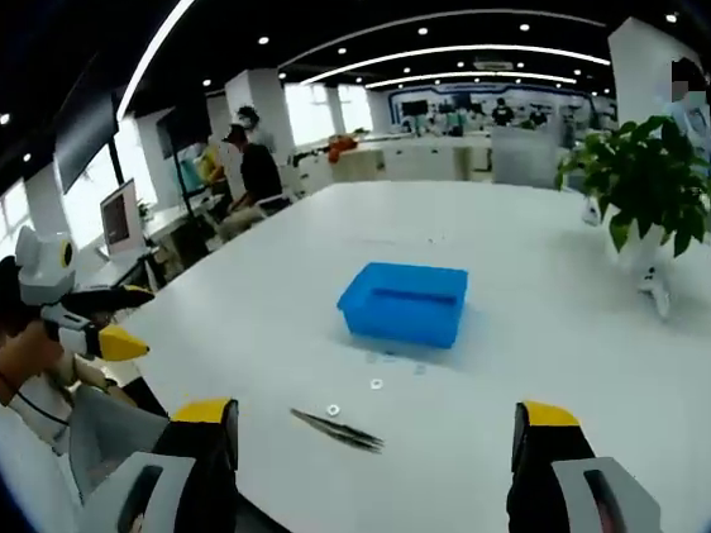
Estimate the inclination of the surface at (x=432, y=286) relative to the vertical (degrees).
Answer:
11
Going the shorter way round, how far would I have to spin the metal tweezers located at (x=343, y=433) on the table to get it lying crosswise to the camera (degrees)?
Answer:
26
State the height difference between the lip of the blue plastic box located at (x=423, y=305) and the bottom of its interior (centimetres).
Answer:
5
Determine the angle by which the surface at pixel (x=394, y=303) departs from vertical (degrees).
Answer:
87
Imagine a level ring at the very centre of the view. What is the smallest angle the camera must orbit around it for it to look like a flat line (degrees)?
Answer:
29
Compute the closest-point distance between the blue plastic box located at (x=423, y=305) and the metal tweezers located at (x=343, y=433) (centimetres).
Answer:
13
